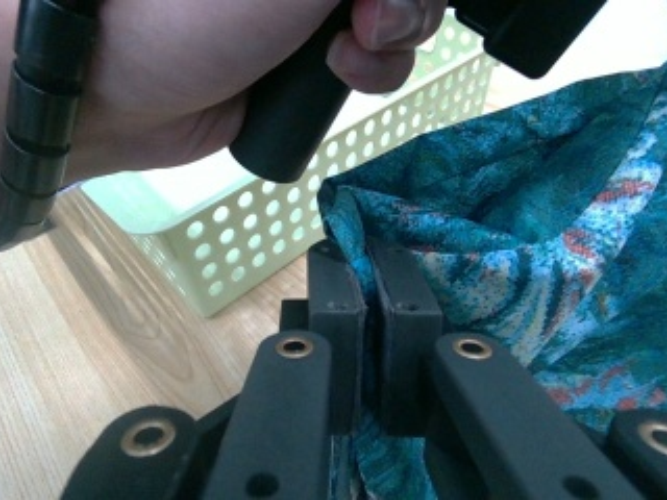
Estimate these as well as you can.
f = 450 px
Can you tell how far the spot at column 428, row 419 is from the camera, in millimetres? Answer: 77 millimetres
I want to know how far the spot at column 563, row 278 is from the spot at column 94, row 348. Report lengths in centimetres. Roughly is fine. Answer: 24 centimetres
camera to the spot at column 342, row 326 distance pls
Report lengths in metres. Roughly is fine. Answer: 0.08 metres
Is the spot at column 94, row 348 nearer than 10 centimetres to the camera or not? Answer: No
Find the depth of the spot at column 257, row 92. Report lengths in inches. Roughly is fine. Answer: 4 inches
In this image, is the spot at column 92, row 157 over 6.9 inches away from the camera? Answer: No
